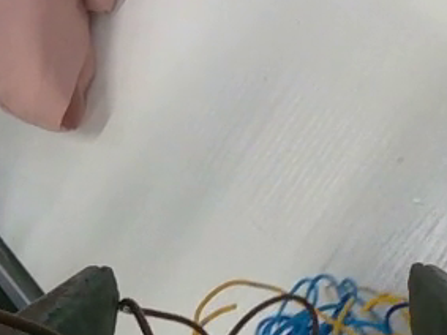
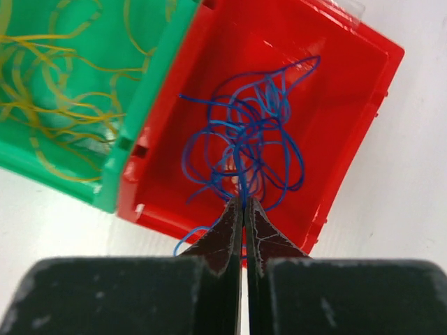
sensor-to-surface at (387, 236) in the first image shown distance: 30.0 centimeters.
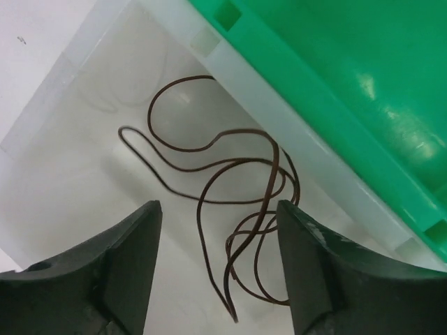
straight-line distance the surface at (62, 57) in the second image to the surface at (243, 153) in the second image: 15.1 centimeters.
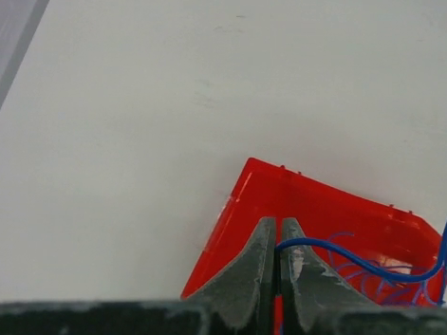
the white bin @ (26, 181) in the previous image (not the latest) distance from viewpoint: 20.7 centimeters.
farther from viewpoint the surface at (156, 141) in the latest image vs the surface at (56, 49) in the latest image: The surface at (56, 49) in the latest image.
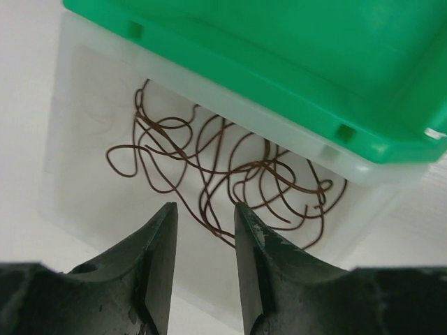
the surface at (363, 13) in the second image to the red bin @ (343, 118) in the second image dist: 11.6 centimeters.
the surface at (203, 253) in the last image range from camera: 25.9 centimeters.
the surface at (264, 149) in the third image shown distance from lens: 16.8 centimeters.
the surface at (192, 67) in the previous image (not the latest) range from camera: 46.3 centimeters.
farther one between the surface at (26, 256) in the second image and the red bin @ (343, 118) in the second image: The surface at (26, 256) in the second image.
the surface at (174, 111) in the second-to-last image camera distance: 45.0 centimeters.
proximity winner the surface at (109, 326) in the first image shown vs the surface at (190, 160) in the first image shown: The surface at (109, 326) in the first image shown.
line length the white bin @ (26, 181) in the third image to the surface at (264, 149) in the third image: 16.5 centimeters.
